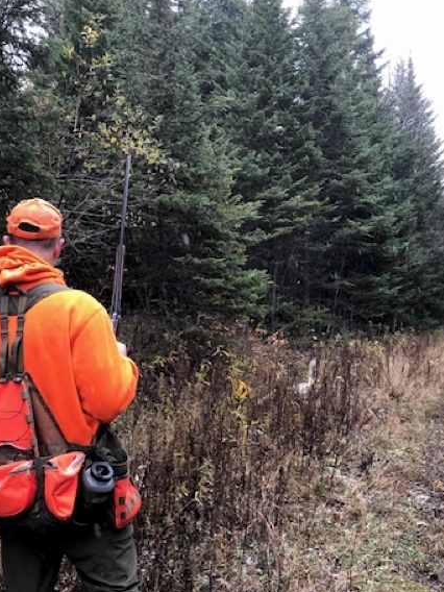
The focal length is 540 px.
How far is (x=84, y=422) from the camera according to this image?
6.87ft

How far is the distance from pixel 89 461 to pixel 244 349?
7.53 m

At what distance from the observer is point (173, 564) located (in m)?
3.29

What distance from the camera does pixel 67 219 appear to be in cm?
759

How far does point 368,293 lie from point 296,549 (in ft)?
46.7

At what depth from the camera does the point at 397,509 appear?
476 cm

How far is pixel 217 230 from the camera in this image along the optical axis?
9.11m

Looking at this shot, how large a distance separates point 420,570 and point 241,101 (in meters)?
12.8

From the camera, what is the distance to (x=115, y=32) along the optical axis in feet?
34.2

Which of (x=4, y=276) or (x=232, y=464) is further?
(x=232, y=464)

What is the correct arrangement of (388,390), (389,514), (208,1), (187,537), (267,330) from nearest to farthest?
(187,537) → (389,514) → (388,390) → (267,330) → (208,1)

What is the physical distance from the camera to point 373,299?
1807cm

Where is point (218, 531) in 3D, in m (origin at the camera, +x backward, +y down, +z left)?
(-3.86, 1.72, 0.03)

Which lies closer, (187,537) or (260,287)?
(187,537)

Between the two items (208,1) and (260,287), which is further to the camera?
(208,1)

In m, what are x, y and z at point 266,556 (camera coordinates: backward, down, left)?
(-3.67, 1.81, -0.31)

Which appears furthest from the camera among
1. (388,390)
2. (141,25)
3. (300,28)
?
(300,28)

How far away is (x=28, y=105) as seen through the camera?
5521 mm

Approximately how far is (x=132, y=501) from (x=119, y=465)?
0.54ft

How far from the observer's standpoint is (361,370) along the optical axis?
896cm

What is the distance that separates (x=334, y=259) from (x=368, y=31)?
49.8ft

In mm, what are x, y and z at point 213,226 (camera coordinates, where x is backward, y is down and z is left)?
(-8966, -1126, 149)

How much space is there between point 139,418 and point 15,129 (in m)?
3.38
